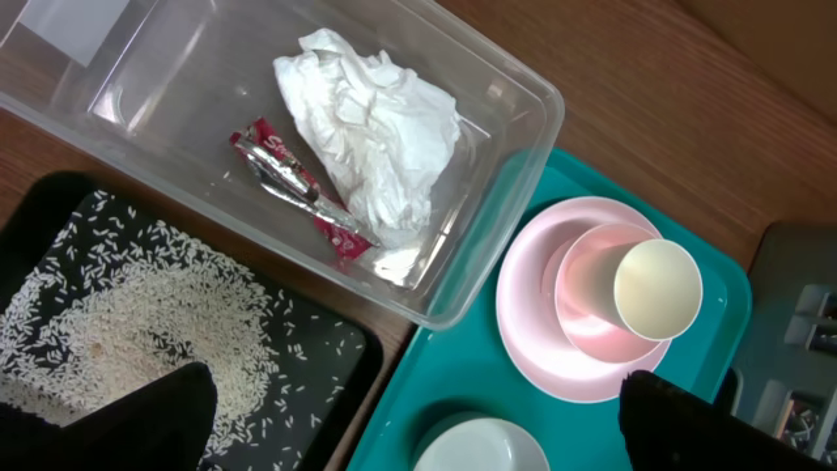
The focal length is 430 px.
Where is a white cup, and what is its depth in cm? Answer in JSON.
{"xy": [634, 285], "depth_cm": 32.6}
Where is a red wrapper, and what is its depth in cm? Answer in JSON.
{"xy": [349, 244], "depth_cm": 34.3}
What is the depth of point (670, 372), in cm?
42.3
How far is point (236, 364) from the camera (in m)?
0.34
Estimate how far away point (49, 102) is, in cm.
30.0
